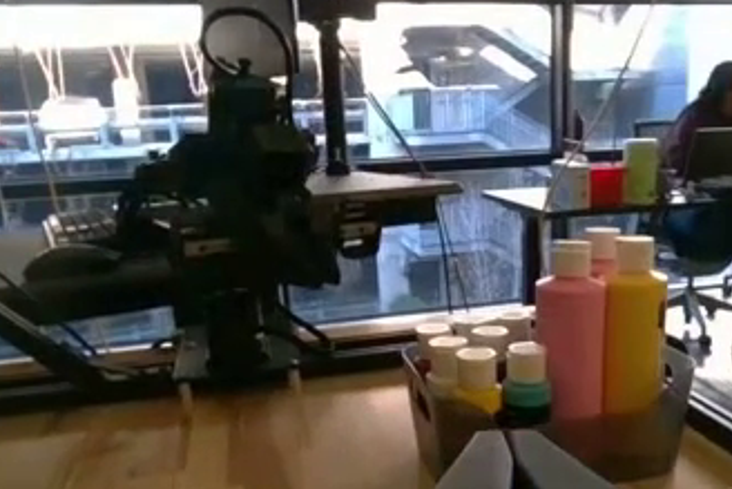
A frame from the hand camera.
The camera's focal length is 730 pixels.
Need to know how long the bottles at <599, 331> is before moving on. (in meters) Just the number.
0.126
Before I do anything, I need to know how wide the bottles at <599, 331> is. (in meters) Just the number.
0.047
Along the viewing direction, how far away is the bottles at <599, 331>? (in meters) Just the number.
0.508
